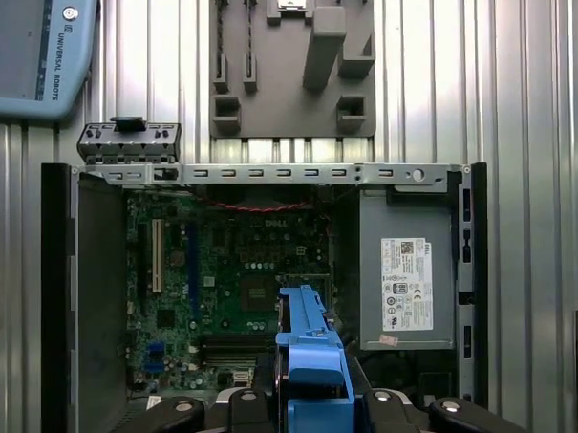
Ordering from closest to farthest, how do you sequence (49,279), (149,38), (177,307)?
(49,279) < (177,307) < (149,38)

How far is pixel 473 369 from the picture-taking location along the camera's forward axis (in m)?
0.305

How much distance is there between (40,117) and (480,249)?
1.621 feet

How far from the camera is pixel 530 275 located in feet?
1.578

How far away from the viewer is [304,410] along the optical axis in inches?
4.45

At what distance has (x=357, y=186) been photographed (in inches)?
12.94

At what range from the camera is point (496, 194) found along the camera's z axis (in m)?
0.484

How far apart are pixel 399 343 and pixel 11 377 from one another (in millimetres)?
476

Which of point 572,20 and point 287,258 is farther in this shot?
point 572,20

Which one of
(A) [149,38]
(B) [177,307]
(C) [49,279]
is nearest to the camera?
(C) [49,279]

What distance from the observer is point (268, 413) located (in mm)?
100

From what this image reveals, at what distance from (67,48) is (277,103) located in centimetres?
25.6

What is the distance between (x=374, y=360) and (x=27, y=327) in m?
0.438

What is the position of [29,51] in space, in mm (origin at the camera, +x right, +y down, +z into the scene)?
(-309, -197, 445)

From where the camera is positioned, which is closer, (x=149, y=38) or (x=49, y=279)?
(x=49, y=279)

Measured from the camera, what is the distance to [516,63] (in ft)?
1.614

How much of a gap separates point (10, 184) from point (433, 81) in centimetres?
55.6

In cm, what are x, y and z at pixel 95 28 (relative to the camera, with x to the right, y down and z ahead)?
(-24.8, -24.0, 48.0)

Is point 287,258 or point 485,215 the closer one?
point 485,215

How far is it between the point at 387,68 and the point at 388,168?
241 millimetres

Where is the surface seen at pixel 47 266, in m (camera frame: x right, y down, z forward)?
(-0.193, 0.040, 0.296)

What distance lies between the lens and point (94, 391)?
0.340 m

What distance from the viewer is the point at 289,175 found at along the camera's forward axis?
0.302 meters
